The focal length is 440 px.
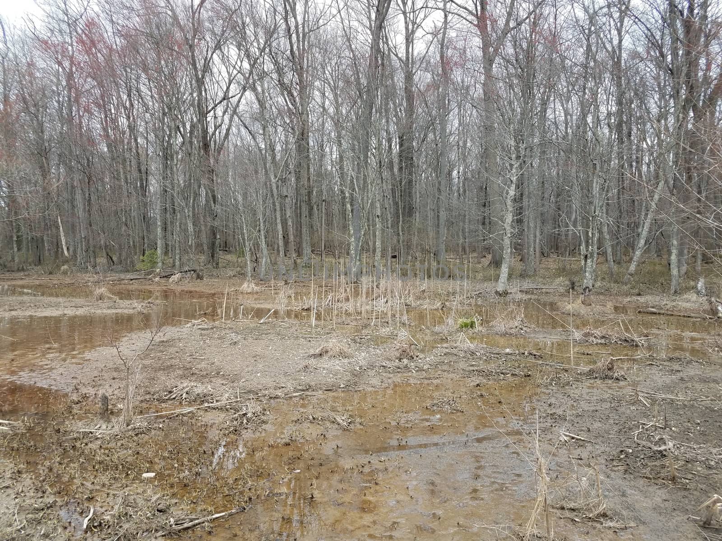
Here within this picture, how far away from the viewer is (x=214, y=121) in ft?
86.3

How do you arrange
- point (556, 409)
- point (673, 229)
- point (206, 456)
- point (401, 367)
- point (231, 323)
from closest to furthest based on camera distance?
point (206, 456), point (556, 409), point (401, 367), point (231, 323), point (673, 229)

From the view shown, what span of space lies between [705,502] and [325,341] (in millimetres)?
5942

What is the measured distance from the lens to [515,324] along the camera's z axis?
9773mm

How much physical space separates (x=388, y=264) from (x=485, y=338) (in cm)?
596

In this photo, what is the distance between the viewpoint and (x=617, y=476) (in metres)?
3.75

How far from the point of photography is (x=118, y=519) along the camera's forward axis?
3.11m

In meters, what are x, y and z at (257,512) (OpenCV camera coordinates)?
(-0.77, 1.80, 3.28)

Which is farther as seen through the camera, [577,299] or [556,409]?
[577,299]

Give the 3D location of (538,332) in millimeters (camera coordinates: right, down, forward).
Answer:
(3930, 1367, 9836)

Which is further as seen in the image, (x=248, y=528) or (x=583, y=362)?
(x=583, y=362)

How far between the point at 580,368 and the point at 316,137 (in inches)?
1002

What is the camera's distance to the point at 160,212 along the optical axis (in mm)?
23547

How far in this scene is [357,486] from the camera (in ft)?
12.0

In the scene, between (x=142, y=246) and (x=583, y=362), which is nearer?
(x=583, y=362)

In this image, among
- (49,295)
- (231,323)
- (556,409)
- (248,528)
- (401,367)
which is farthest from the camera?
(49,295)

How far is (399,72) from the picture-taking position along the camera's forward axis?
22750mm

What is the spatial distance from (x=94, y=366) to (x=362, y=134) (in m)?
13.4

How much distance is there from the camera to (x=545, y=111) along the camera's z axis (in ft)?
52.1

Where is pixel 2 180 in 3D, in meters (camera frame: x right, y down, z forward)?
(-14.17, -3.56, 17.55)

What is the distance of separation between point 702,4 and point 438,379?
49.2 ft

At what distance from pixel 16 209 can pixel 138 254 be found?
6178 mm

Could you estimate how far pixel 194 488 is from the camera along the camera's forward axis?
3.59 metres
